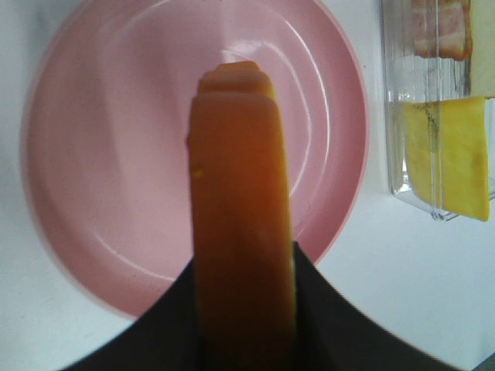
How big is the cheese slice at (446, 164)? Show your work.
Real size ~ 7.8 cm
Opposite edges: (443, 101), (449, 211)
Size in the image = sqrt((449 - 443)**2 + (211 - 101)**2) = 110 px
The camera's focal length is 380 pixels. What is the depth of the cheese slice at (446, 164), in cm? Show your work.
Depth = focal length * real size / size in the image = 380 * 7.8 / 110 = 26.9 cm
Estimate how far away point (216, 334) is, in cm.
7.1
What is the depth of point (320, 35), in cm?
24.6
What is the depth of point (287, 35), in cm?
24.6
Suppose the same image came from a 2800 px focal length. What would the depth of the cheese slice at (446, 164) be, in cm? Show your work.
Depth = focal length * real size / size in the image = 2800 * 7.8 / 110 = 198.5 cm
